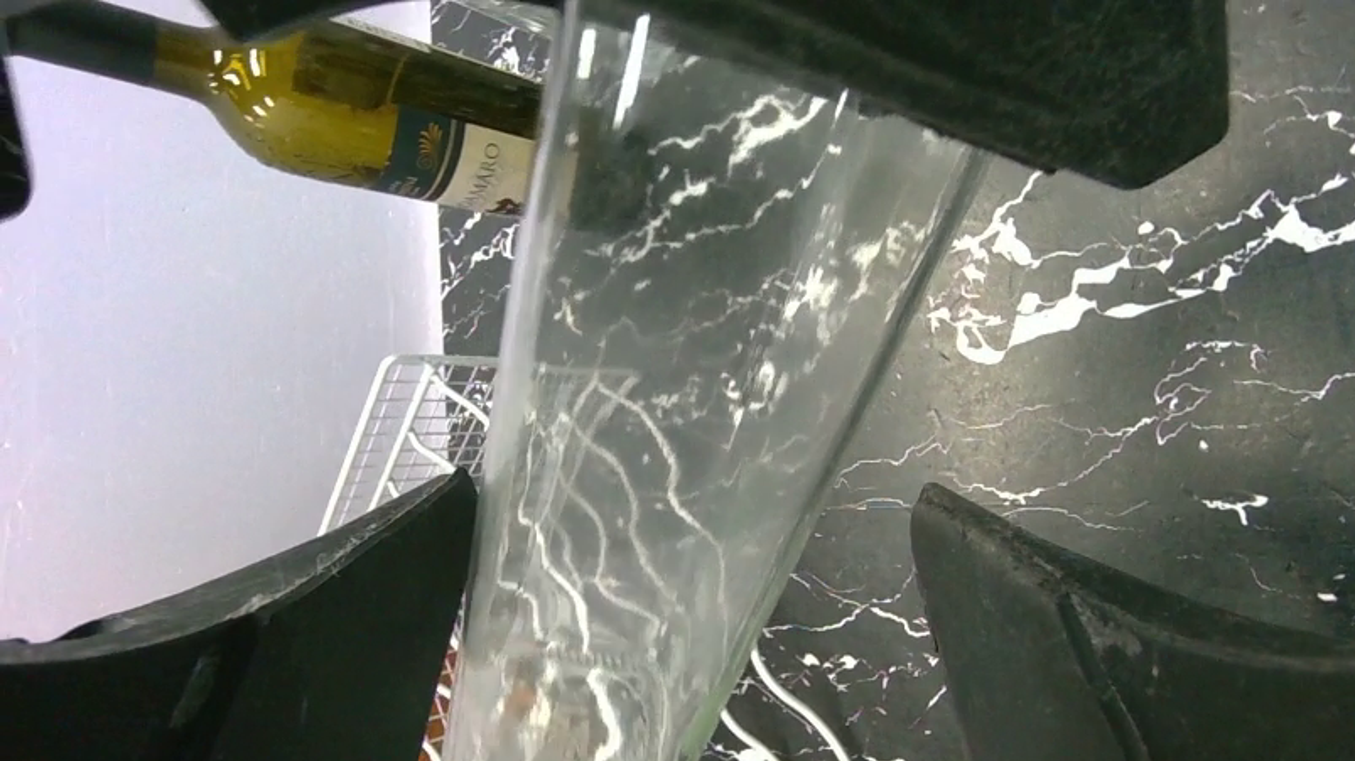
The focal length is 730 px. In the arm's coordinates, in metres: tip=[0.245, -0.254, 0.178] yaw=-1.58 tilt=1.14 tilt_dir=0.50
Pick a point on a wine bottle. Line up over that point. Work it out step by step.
Wine bottle: pixel (365, 110)
Spot straight below the gripper: (1030, 474)
Offset right in the image: about -0.223 m
Offset up in the image: about 0.159 m
Image right, in the arm's axes = (cos(yaw), sin(yaw)) = (cos(-1.58), sin(-1.58)) = (-0.009, -1.000)
Image up, in the arm's axes = (-sin(yaw), cos(yaw)) = (1.000, -0.009)
Move = offset right * image right + offset up * image up = -0.223 * (-0.009, -1.000) + 0.159 * (1.000, -0.009) = (0.161, 0.222) m
Goal = tip + move = (0.245, -0.254) + (0.161, 0.222) = (0.406, -0.032) m
Distance to move = sqrt(0.161^2 + 0.222^2) = 0.274 m
Lined up already (within 0.02 m)? 0.274 >= 0.02, so no
